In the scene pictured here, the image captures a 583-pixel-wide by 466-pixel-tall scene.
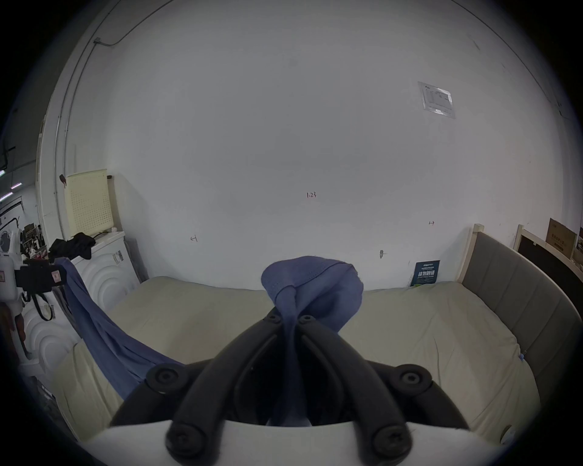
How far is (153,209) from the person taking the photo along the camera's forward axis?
835 mm

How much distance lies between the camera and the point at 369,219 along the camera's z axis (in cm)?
70.9

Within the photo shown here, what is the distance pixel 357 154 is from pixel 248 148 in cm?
45.7

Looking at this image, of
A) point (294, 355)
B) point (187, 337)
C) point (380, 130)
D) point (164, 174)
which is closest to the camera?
point (294, 355)

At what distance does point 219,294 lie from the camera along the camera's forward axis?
807mm

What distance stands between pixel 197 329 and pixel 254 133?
85.5 cm

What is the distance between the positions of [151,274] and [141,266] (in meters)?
0.139

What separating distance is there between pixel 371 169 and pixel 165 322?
1121 millimetres

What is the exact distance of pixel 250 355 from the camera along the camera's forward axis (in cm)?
5.9

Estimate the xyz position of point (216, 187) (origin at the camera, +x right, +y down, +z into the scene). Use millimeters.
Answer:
(-350, -218, 743)

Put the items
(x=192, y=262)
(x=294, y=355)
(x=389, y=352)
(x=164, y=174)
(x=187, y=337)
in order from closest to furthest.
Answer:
(x=294, y=355) → (x=389, y=352) → (x=187, y=337) → (x=164, y=174) → (x=192, y=262)

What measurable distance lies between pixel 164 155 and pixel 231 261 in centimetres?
71.1

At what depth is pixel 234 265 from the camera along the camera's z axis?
863 mm

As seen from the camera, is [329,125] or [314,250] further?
[314,250]

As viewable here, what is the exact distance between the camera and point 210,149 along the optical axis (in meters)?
0.687

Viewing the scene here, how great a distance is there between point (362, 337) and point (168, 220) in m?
1.121

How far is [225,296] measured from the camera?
80.0cm

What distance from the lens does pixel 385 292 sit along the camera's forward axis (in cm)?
74.4

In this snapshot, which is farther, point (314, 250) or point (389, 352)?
point (314, 250)

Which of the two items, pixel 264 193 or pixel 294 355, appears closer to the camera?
pixel 294 355

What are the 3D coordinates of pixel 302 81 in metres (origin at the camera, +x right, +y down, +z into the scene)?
(0.047, -0.644, 0.544)

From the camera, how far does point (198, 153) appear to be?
2.288ft

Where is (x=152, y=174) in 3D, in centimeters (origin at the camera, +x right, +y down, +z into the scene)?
(-82.2, -34.6, 76.3)
